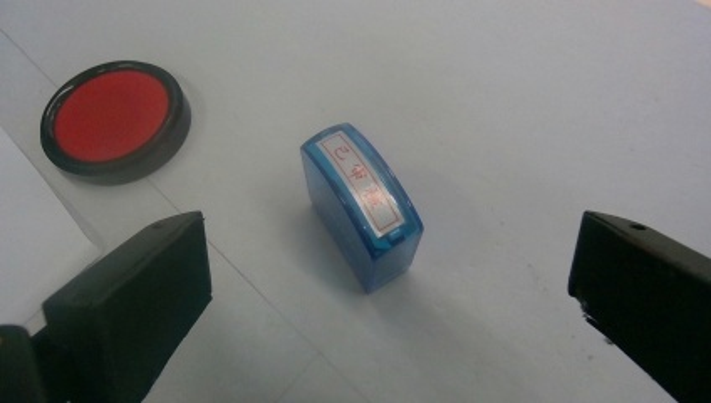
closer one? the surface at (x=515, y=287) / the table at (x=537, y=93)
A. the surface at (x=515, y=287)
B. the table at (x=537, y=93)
A. the surface at (x=515, y=287)
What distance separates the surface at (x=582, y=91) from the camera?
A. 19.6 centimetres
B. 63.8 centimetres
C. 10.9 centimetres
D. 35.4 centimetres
A. 19.6 centimetres
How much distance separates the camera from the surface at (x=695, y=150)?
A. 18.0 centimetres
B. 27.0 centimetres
A. 18.0 centimetres
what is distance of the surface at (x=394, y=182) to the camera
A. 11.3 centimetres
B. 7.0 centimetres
A. 11.3 centimetres
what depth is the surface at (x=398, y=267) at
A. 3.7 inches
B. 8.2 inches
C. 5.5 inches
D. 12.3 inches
C. 5.5 inches
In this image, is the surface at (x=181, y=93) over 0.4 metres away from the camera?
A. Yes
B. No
B. No
